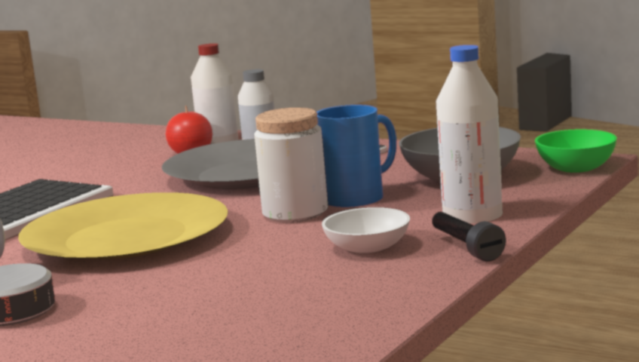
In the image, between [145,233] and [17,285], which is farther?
[145,233]

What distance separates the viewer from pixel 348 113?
1433mm

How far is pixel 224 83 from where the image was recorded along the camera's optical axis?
172.7 centimetres

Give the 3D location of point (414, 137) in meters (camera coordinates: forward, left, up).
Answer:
(1.516, -0.122, 0.055)

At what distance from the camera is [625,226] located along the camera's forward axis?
3.168 m

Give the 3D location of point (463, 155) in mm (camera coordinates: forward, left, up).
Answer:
(1276, -155, 27)

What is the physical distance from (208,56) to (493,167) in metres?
0.585

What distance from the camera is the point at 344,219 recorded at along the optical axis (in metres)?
1.275

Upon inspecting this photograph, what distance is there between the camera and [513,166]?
1505 millimetres

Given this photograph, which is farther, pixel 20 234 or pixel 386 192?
pixel 386 192

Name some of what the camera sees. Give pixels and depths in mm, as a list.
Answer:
- bottle (215, 93): 1723 mm
- mug (354, 154): 1375 mm

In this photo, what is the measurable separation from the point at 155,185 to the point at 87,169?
0.534 ft

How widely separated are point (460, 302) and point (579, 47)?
3413 millimetres

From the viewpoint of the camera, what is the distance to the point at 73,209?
1417 mm

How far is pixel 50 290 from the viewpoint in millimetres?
1137

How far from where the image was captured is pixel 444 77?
428.9cm

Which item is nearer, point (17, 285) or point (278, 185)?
point (17, 285)

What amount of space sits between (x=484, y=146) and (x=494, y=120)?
31 millimetres
